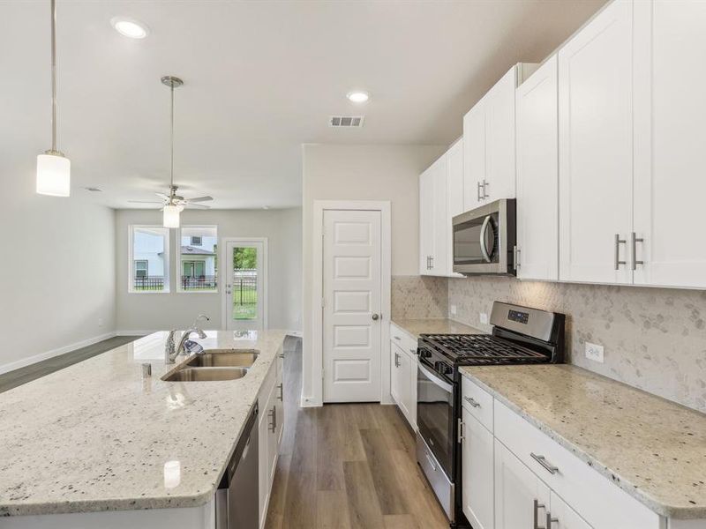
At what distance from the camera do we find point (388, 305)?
401 centimetres

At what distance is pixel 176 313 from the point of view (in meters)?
7.94

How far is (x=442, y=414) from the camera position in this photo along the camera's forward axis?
2243 millimetres

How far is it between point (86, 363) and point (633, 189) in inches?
107

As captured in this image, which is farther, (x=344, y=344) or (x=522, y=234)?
(x=344, y=344)

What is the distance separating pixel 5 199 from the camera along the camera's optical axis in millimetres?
5032

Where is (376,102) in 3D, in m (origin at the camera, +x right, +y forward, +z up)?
(0.18, 3.00, 1.28)

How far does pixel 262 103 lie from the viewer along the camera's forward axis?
2.97 metres

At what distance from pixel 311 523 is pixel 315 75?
279cm

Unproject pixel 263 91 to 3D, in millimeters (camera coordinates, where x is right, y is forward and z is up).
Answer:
(-659, 2759, 1271)

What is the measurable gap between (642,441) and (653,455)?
0.30 ft

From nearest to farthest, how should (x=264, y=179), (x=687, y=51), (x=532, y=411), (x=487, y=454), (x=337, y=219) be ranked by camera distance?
(x=687, y=51) → (x=532, y=411) → (x=487, y=454) → (x=337, y=219) → (x=264, y=179)

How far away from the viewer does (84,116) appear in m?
3.16

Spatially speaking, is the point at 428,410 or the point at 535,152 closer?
the point at 535,152

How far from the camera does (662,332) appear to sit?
1.59m

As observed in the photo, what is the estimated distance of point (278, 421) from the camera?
2644mm

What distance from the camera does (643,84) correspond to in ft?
4.28

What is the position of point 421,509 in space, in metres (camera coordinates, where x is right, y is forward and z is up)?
(0.41, 2.32, -1.49)

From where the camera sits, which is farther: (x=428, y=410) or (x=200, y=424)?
(x=428, y=410)

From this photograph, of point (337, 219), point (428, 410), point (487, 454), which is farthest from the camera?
point (337, 219)

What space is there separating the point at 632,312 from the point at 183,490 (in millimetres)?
1894

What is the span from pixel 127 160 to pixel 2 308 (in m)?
2.78

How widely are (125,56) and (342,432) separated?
322cm
